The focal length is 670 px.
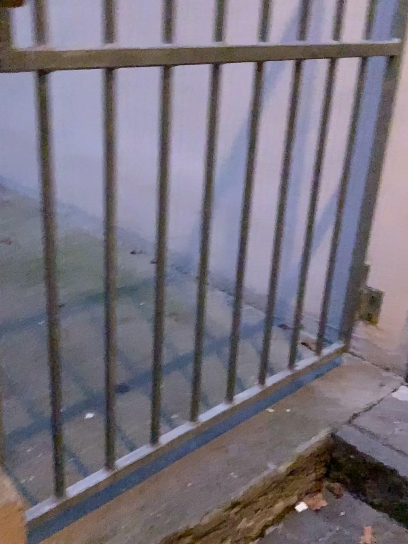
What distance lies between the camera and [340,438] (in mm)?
1686

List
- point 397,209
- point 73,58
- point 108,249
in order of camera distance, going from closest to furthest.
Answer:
1. point 73,58
2. point 108,249
3. point 397,209

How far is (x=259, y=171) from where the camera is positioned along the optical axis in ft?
6.45

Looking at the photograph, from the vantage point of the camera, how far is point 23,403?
1668 millimetres

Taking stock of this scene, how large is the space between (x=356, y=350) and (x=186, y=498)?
2.63 feet

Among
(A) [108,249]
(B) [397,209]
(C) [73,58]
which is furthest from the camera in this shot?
(B) [397,209]

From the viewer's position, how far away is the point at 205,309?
1.94 m

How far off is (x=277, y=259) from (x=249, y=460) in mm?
627

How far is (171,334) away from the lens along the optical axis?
5.81ft

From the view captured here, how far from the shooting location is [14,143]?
2923 millimetres

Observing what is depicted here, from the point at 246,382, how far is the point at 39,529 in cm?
77

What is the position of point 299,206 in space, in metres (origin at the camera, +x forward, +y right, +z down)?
(1.91, 0.27, -0.19)

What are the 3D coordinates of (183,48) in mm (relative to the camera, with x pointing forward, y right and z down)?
(1217, -37, -401)

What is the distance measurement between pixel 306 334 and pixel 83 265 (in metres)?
0.86

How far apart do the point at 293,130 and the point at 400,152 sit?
12.0 inches

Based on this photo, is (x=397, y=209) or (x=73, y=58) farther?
(x=397, y=209)

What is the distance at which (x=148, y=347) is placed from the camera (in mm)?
1622

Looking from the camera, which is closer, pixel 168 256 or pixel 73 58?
pixel 73 58

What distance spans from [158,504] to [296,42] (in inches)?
46.7

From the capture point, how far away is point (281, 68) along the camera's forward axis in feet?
6.65

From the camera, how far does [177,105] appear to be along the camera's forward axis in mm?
2057

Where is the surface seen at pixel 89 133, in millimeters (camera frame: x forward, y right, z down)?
(2726, -464, -558)
